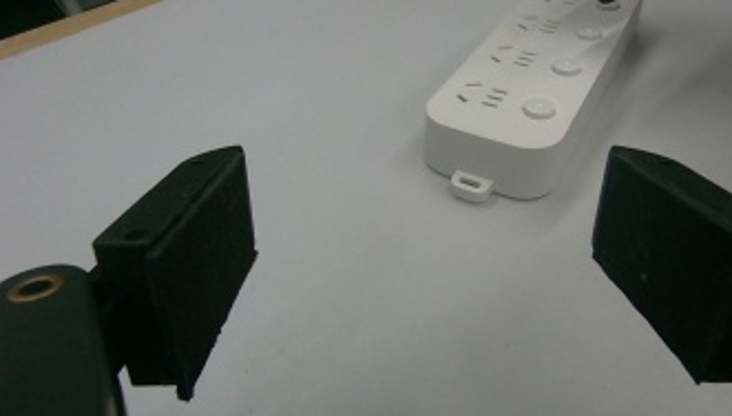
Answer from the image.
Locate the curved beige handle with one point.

I can't spot any curved beige handle.

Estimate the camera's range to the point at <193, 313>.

Its depth is about 8.5 centimeters.

